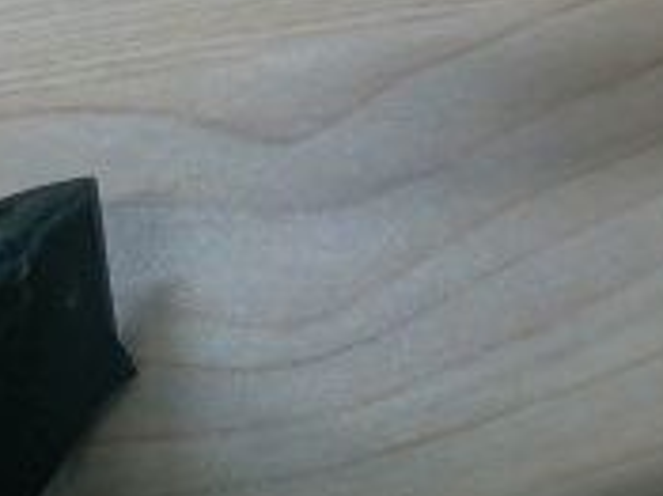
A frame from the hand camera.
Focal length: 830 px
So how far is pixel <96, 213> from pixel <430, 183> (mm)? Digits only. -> 47
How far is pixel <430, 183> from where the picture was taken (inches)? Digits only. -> 4.5
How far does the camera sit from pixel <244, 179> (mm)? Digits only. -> 115
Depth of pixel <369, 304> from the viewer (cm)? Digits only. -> 10.9
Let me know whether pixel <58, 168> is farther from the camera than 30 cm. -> No.
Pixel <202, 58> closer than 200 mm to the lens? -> Yes.
